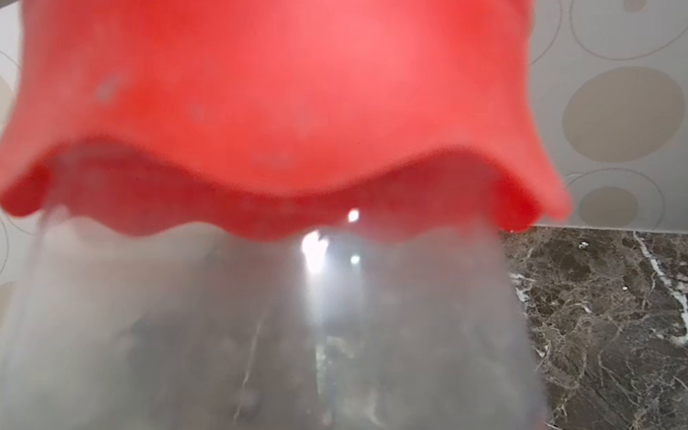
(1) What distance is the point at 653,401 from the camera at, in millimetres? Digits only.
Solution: 425
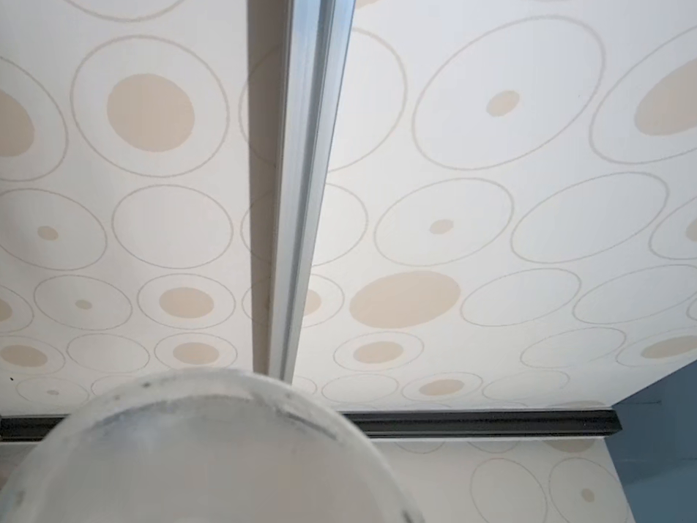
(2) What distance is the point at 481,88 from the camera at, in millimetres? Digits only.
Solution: 358
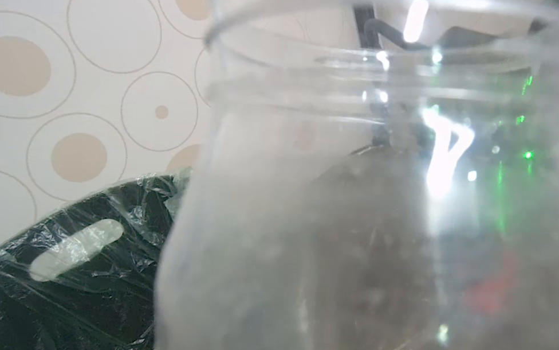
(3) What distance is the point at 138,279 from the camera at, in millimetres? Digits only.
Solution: 373
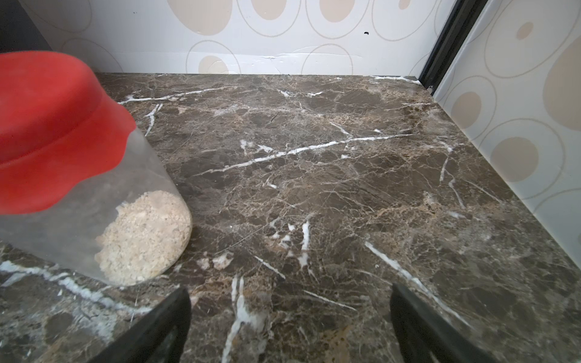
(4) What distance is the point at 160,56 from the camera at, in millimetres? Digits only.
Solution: 380
